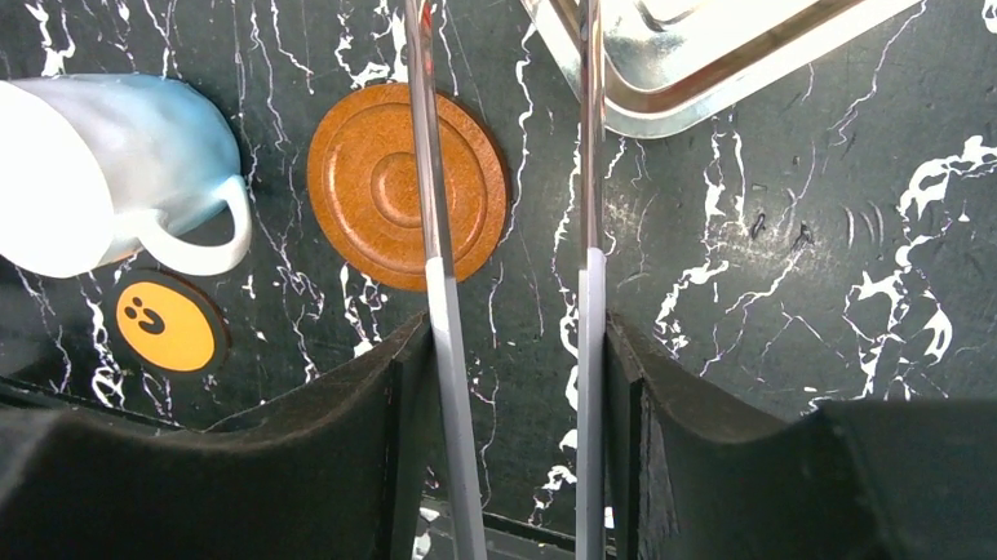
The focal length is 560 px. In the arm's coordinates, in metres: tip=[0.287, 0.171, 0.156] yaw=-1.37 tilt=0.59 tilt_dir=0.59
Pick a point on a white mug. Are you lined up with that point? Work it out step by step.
White mug: pixel (119, 152)
Spot straight below the gripper: (599, 199)
Gap right in the image ≈ -0.197 m
Gap up in the image ≈ 0.029 m
Image right, in the arm's axes = (cos(yaw), sin(yaw)) = (cos(-1.37), sin(-1.37)) = (0.199, -0.980)
Image up, in the arm's axes = (-sin(yaw), cos(yaw)) = (0.980, 0.199)
Move = gap right × image right + gap up × image up = -0.197 × (0.199, -0.980) + 0.029 × (0.980, 0.199) = (-0.011, 0.199) m
New position = tip + move = (0.287, 0.171) + (-0.011, 0.199) = (0.276, 0.370) m
Distance to move = √((-0.011)² + 0.199²) = 0.199 m
Lined up (within 0.02 m)? 0.199 ≥ 0.02, so no
